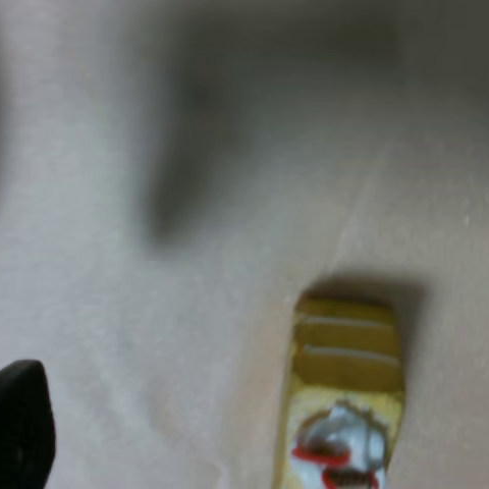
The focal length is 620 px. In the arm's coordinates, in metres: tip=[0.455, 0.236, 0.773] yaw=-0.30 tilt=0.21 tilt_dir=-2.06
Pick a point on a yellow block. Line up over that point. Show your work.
Yellow block: pixel (345, 358)
Going straight down, the gripper lands at: (294, 337)
Offset right in the image ≈ 0.012 m
Offset up in the image ≈ -0.005 m
Image right, in the arm's axes = (cos(yaw), sin(yaw)) = (cos(-0.30), sin(-0.30)) = (0.955, -0.296)
Image up, in the arm's axes = (-sin(yaw), cos(yaw)) = (0.296, 0.955)
Move = offset right * image right + offset up * image up = 0.012 * (0.955, -0.296) + (-0.005) * (0.296, 0.955) = (0.010, -0.008) m
Goal = tip + move = (0.455, 0.236) + (0.010, -0.008) = (0.465, 0.228) m
Length of the move = sqrt(0.010^2 + (-0.008)^2) = 0.013 m
Lined up to begin with (within 0.02 m)? 0.013 < 0.02, so yes
